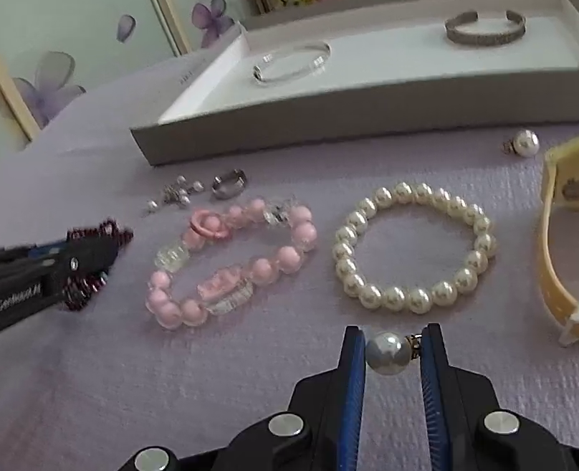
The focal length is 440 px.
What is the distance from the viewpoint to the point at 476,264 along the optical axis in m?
0.155

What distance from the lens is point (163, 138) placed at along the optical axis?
0.296 m

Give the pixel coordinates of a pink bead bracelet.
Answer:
(291, 258)

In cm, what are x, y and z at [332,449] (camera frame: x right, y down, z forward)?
(0.6, 3.6, 6.9)

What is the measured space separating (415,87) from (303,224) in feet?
0.303

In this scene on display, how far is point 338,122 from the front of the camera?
0.802ft

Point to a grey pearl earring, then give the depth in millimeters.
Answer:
[389, 353], 116 millimeters

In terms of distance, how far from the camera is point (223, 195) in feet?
0.840

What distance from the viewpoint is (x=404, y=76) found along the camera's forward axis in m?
0.286

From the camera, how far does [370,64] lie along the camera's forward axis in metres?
0.319

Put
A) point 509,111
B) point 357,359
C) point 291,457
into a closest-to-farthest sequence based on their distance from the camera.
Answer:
point 291,457, point 357,359, point 509,111

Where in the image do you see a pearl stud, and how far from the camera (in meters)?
(524, 143), 0.188 meters

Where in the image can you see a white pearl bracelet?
(416, 299)

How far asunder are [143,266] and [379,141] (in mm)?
151

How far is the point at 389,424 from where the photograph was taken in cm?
13.2

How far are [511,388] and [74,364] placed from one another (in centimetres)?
20.5

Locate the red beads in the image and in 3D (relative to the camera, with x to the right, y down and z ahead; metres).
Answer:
[76, 294], at (-0.124, 0.033, 0.232)

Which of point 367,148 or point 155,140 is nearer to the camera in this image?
point 367,148

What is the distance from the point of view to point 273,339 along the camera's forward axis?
17.4 centimetres

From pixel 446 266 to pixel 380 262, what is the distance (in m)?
0.028

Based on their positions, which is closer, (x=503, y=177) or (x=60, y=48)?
(x=503, y=177)

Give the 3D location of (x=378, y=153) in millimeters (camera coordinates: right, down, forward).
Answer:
(48, -45, 234)

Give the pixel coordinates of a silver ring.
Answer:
[228,184]
